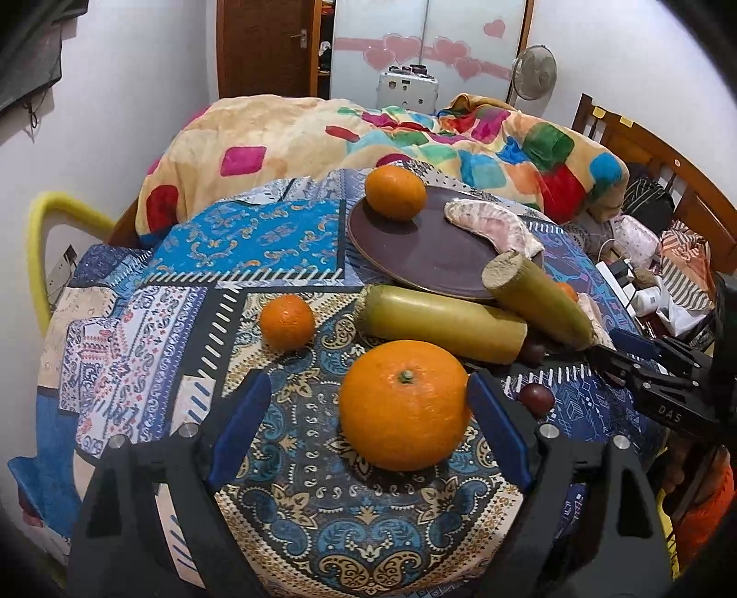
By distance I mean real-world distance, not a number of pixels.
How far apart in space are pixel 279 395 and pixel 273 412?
12 millimetres

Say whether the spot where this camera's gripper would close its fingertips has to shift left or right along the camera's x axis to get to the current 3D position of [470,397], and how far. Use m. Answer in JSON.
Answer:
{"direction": "right", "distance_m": 0.041}

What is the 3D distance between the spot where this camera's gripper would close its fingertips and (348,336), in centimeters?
6.6

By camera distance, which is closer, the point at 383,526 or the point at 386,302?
the point at 383,526

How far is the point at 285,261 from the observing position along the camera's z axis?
0.241m

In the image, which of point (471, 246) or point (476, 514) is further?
point (471, 246)

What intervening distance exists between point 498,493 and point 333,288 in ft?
0.615

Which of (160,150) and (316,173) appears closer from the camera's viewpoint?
(316,173)

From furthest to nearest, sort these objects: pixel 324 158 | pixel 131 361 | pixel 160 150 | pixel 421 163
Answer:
pixel 160 150
pixel 324 158
pixel 421 163
pixel 131 361

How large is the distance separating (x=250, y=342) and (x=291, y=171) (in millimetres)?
390

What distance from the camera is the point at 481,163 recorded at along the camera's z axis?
1.857ft

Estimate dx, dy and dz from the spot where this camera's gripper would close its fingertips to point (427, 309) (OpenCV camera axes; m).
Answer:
(0.036, -0.027, 0.043)

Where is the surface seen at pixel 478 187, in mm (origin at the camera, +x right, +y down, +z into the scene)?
(231, -232, 538)

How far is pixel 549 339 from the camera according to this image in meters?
0.185

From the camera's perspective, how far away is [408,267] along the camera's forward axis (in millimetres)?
232

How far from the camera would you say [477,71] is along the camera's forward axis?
1477mm

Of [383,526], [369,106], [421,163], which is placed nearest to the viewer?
[383,526]

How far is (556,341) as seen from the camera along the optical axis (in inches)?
7.24

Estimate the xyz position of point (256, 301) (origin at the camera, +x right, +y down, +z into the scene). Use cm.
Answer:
(-8.8, 0.4, 20.9)

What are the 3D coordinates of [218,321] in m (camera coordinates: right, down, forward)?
(-0.114, 0.019, 0.193)

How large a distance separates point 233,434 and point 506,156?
33.83 inches

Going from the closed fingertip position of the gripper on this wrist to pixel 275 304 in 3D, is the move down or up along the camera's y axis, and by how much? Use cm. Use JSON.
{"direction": "up", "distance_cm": 3.0}

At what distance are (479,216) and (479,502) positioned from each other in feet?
0.859

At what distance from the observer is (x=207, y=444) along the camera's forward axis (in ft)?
0.201

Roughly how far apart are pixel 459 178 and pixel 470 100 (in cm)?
66.1

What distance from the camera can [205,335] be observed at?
0.599ft

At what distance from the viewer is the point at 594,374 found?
0.573 feet
